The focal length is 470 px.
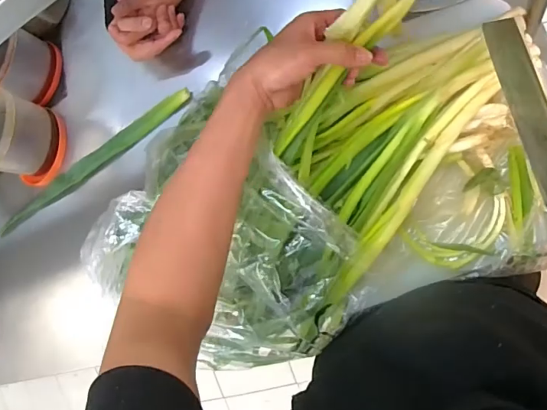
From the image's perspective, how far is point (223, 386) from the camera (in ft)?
5.329

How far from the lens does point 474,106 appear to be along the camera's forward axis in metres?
0.502

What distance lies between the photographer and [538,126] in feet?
1.182

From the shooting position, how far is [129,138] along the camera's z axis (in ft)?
2.489

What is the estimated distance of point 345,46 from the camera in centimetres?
44.5

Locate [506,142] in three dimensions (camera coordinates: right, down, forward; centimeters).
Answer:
(28.1, -7.7, 51.9)

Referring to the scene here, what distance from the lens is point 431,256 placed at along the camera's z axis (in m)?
0.554

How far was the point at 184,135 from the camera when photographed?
0.612 meters

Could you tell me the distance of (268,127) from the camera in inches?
20.31

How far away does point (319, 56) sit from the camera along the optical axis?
444 millimetres
